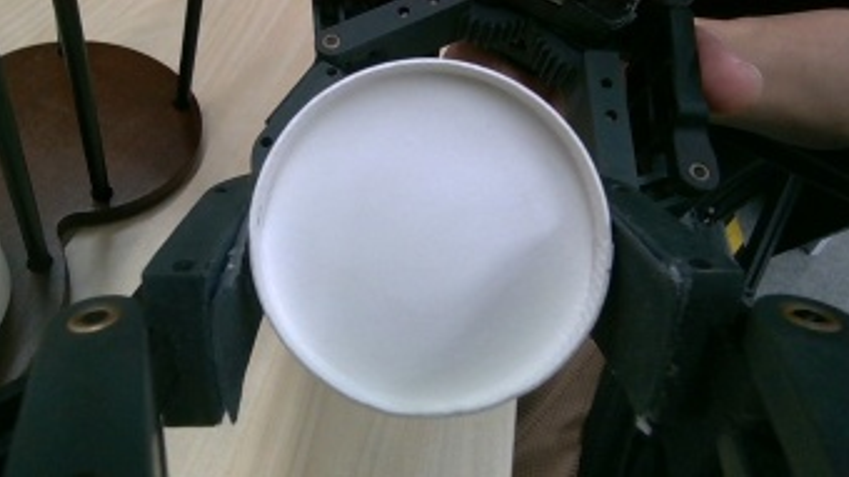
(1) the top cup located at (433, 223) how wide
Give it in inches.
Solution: 2.1 in
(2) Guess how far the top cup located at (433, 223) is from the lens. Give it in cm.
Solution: 8.3 cm
